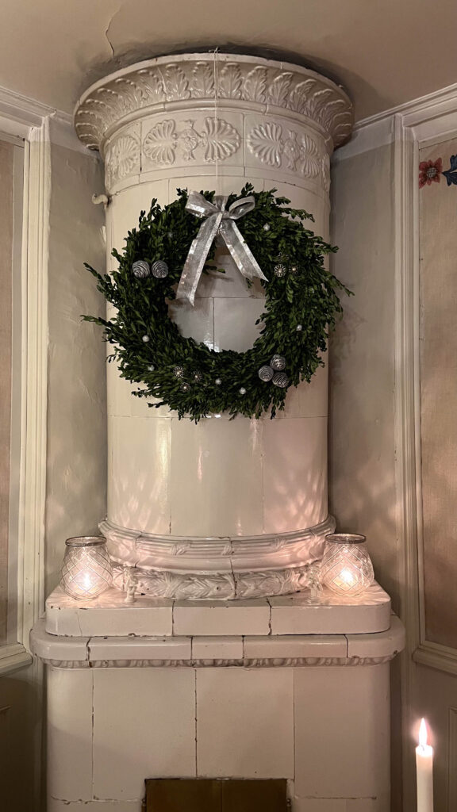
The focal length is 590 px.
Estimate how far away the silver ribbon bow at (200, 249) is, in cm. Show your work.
Endpoints: (192, 191), (191, 305)
Real span ≈ 32.6 cm
Span in the image = √((192 − 191)² + (305 − 191)²) = 114 px
Depth = focal length × real span ÷ span in the image = 590 × 32.6 ÷ 114 = 168.7 cm
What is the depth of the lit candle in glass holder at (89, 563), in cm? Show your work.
Endpoints: (86, 535), (86, 599)
Real span ≈ 19.0 cm
Span in the image = 599 − 535 = 64 px
Depth = focal length × real span ÷ span in the image = 590 × 19.0 ÷ 64 = 175.2 cm
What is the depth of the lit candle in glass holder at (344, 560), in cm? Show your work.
Endpoints: (347, 533), (347, 594)
Real span ≈ 18.4 cm
Span in the image = 594 − 533 = 61 px
Depth = focal length × real span ÷ span in the image = 590 × 18.4 ÷ 61 = 178.0 cm
